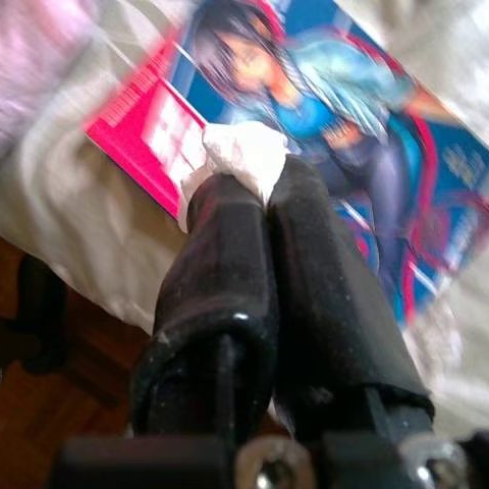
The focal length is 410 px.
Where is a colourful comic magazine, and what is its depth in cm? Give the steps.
Location: (417, 188)
Opposite edges: (175, 34), (440, 289)
Apparent size = sqrt((440 - 175)**2 + (289 - 34)**2) = 368 px
True size ~ 20.5 cm
Depth = focal length * true size / apparent size = 410 * 20.5 / 368 = 22.8 cm
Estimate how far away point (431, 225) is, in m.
0.229
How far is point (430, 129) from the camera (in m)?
0.226
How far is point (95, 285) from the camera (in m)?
0.263
